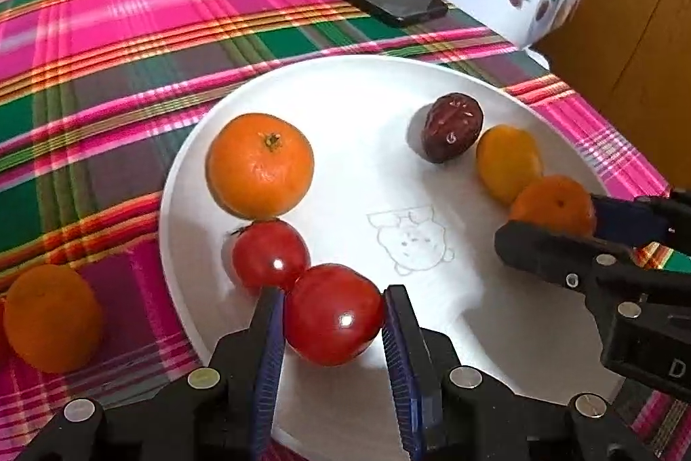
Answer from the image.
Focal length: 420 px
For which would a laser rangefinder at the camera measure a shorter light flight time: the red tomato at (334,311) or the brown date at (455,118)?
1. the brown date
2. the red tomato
2
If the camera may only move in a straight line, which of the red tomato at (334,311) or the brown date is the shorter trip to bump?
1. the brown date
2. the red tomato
2
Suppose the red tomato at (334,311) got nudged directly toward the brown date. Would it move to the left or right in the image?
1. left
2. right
2
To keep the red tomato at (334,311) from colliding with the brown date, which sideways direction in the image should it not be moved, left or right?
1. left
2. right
2
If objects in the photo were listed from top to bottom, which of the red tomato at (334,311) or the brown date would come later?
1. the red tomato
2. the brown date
1
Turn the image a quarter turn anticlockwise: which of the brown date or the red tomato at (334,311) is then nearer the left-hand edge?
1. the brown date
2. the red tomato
1
